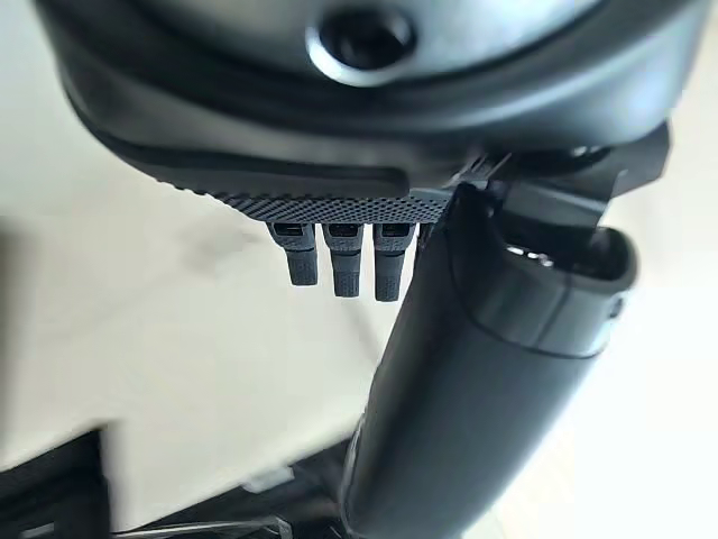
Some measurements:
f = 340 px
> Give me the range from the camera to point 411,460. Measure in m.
Approx. 0.080 meters.
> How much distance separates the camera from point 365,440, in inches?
Approx. 3.6 inches.
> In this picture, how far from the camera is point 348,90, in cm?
Approx. 4.5 centimeters.
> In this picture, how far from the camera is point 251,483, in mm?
Approx. 445 millimeters.
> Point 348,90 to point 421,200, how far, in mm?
Approx. 41 millimeters.
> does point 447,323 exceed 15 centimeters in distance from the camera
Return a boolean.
False
